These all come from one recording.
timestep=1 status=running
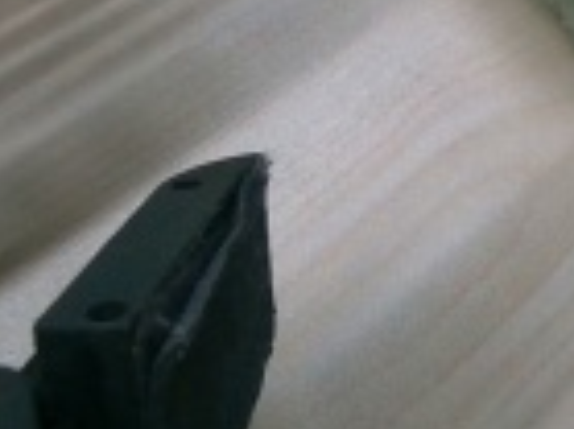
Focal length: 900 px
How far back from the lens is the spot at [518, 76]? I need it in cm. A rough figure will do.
Around 15 cm.
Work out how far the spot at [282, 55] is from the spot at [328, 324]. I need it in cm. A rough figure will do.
Around 4 cm.
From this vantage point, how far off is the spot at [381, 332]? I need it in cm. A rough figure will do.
Around 13 cm.
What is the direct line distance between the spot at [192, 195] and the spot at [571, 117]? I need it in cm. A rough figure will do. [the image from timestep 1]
Around 8 cm.
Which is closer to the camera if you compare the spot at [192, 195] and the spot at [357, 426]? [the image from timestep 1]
The spot at [192, 195].
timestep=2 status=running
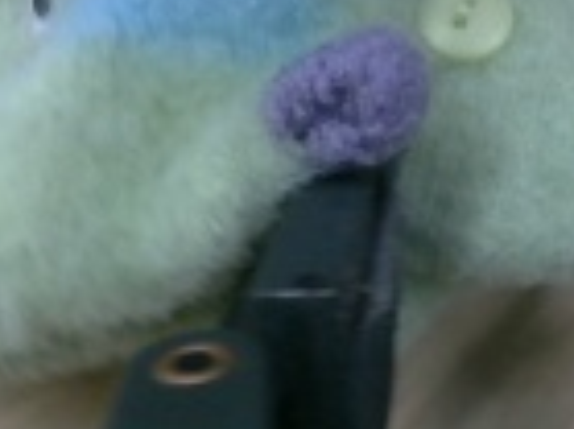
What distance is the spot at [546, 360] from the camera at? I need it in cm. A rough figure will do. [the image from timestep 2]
Around 12 cm.
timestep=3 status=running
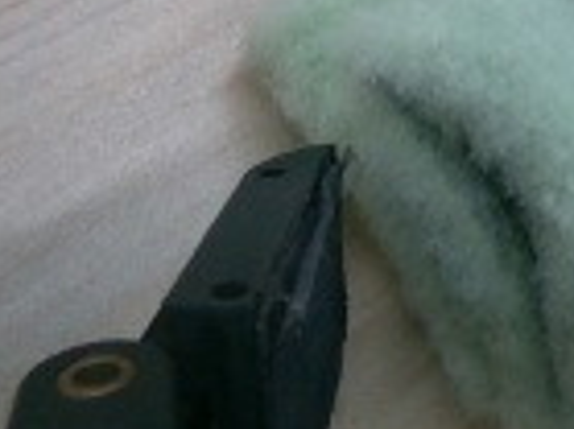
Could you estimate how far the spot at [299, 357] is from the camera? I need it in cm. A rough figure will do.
Around 8 cm.
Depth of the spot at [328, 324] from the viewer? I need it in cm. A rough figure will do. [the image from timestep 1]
Around 13 cm.
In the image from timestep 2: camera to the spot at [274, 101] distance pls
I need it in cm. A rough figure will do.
Around 9 cm.
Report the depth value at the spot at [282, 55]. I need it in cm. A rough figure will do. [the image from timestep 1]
Around 14 cm.
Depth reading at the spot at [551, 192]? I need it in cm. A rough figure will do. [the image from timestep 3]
Around 10 cm.
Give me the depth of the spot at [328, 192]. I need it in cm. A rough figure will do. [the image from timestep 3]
Around 9 cm.
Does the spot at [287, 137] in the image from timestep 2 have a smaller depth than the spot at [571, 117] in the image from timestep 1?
Yes.
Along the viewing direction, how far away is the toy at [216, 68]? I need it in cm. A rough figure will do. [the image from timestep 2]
Around 9 cm.
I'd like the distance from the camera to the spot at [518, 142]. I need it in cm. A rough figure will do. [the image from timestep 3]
Around 10 cm.
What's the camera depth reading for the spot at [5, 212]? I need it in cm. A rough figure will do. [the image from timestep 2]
Around 10 cm.
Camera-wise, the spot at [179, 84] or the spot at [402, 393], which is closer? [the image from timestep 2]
The spot at [179, 84].
